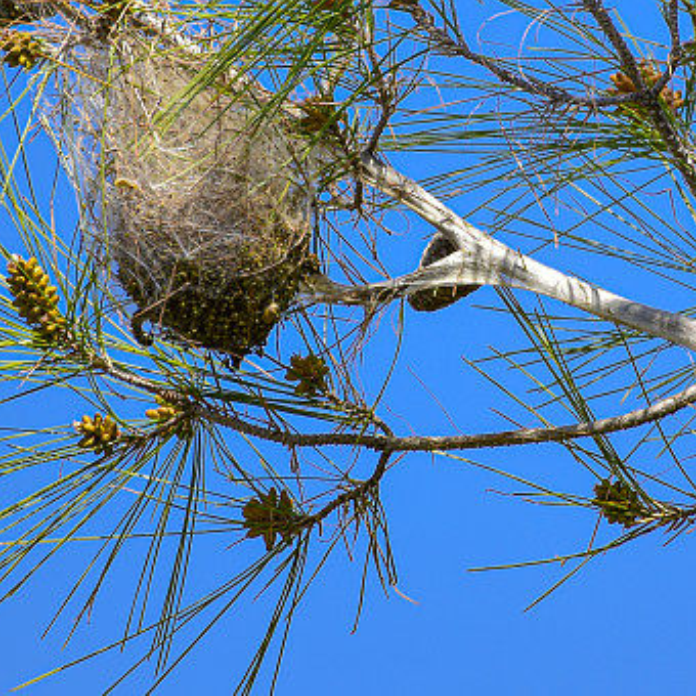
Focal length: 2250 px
Euclidean distance the caterpillar web nest @ (189, 191) to point (220, 240):
0.029 m
the caterpillar web nest depth estimate:
1.050 m
point (287, 261) camera depth:
1.065 m
depth of point (275, 129):
1.061 m
point (195, 185) depth value:
1.052 m
